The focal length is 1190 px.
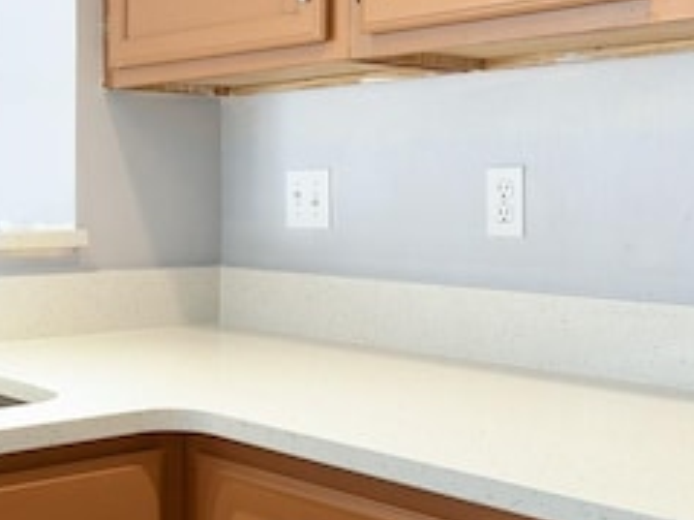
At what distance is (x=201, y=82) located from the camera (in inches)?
79.0

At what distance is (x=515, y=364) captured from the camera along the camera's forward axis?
6.00ft

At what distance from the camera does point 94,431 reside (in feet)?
4.54

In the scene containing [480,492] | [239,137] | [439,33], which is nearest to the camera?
[480,492]

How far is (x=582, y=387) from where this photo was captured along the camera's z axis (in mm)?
1667

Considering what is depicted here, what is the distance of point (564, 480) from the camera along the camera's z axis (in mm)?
1162

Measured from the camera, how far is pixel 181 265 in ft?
7.34

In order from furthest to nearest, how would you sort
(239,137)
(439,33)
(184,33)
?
(239,137) → (184,33) → (439,33)

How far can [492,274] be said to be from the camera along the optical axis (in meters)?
1.88

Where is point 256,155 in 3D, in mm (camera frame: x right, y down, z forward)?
(-168, -194, 2218)

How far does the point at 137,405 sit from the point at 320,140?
78 centimetres

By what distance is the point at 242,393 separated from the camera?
1.55 metres

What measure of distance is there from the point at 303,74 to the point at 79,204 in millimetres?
466

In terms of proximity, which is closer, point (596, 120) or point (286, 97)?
point (596, 120)

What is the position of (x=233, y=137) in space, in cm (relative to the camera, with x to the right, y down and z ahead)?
(-21, -23, 226)

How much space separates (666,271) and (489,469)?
612mm

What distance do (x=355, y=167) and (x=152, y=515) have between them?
0.79m

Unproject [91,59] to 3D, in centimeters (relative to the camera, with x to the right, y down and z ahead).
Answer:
(-45, -35, 205)

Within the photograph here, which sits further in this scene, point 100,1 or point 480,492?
point 100,1

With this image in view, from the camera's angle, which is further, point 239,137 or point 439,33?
point 239,137

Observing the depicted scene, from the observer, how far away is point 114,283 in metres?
2.12

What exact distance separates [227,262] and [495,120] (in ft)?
2.12

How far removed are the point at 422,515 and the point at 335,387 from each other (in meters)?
0.38
